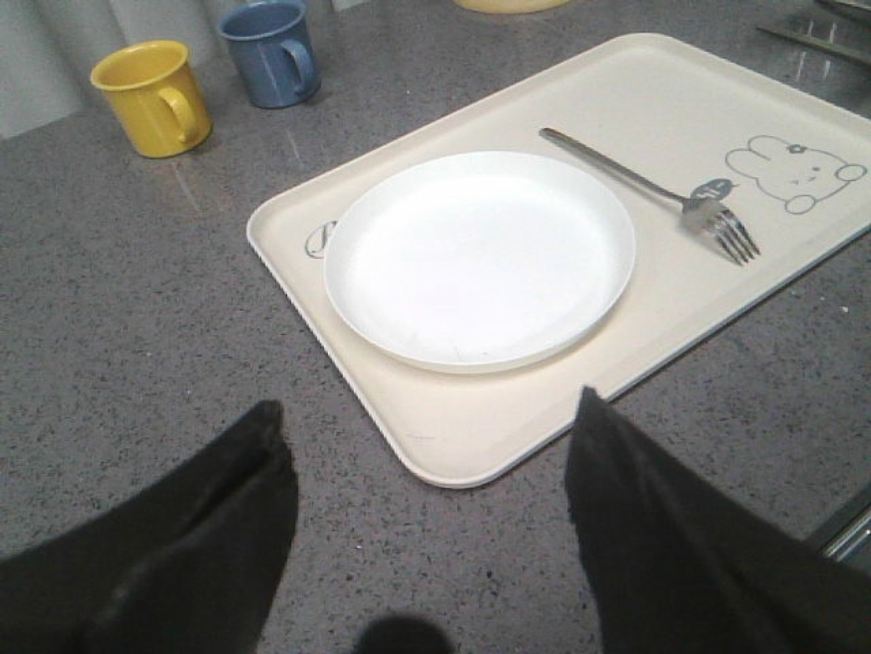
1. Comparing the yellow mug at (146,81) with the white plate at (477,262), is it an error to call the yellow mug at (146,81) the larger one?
yes
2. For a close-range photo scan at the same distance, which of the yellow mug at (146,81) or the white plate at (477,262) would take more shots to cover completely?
the white plate
